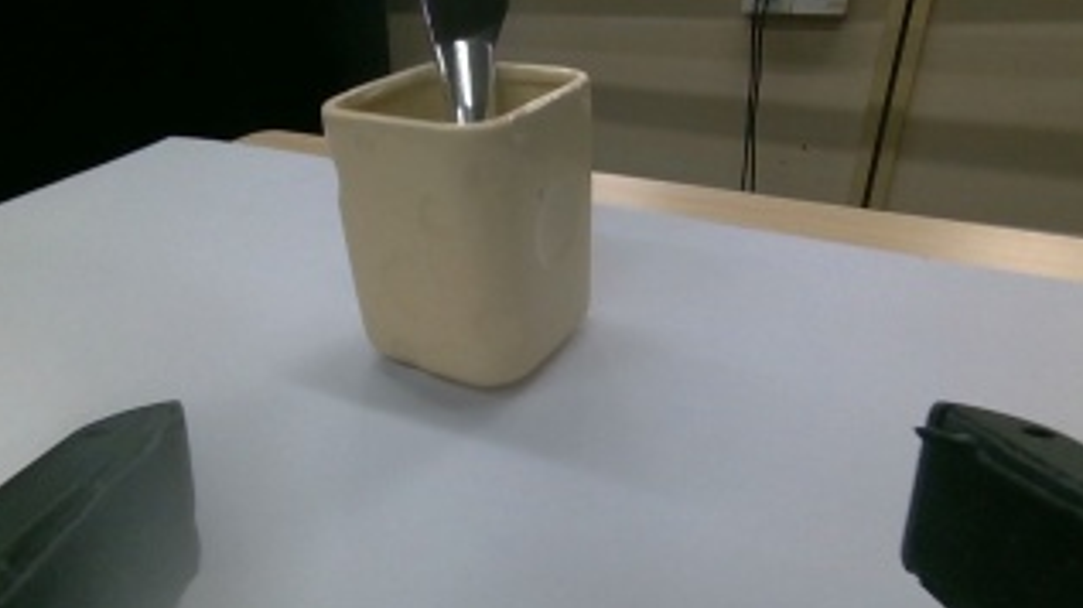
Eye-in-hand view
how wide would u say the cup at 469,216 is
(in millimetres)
96 millimetres

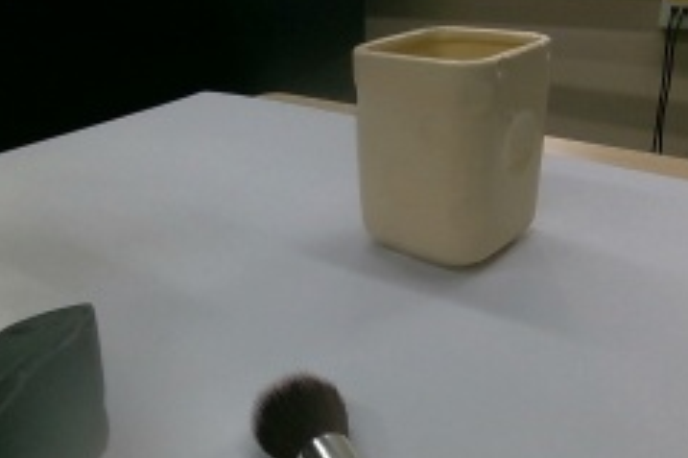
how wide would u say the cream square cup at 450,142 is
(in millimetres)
96 millimetres

